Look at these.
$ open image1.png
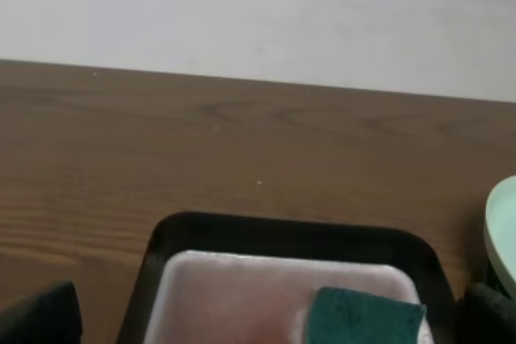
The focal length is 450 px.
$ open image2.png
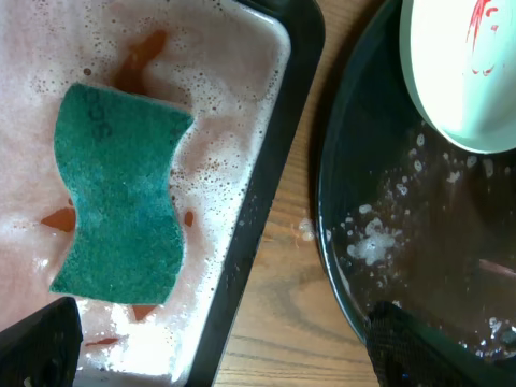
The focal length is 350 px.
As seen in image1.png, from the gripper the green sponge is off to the right.
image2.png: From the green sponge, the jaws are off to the right as seen in the photo.
